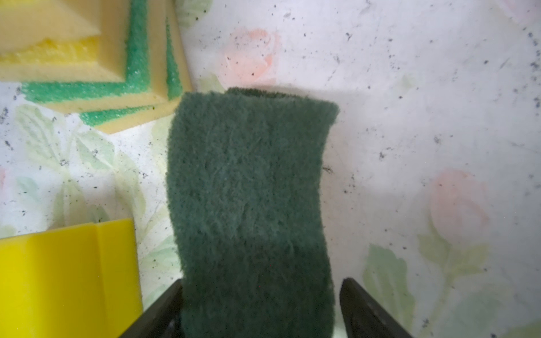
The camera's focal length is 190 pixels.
Q1. Tell me the distance from the camera to pixel (x=380, y=261). Give it in centimetres. Just the number.
A1. 12.0

Q2. From where the camera stands, is pixel (x=448, y=72) or pixel (x=145, y=74) closer?
A2. pixel (x=145, y=74)

Q3. Distance of pixel (x=336, y=249) from camera < 9cm? (Y/N)
A3. N

Q4. How far away from the viewer does pixel (x=113, y=203) sit? Give it in centimetres. Just the number.
A4. 13.3

Q5. Estimate the distance that separates pixel (x=113, y=203) and pixel (x=448, y=72). Give it in centimetres. Just the number.
A5. 24.0

Q6. how far between pixel (x=380, y=261) and pixel (x=161, y=31)
Give it in centimetres. Just the number.
A6. 18.4

Q7. Pixel (x=44, y=135) is how far from the camera? Give it in centimetres. Just the number.
A7. 14.2

